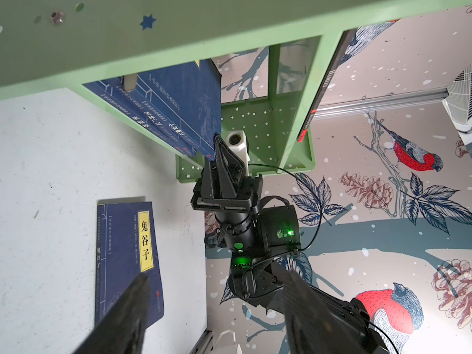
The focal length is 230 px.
how far till the fingertips are even with the navy book @ (127, 251)
In millimetres, please. Just the number. 191
What direction, left or right, puts the gripper in line with the navy book @ (127, 251)? left
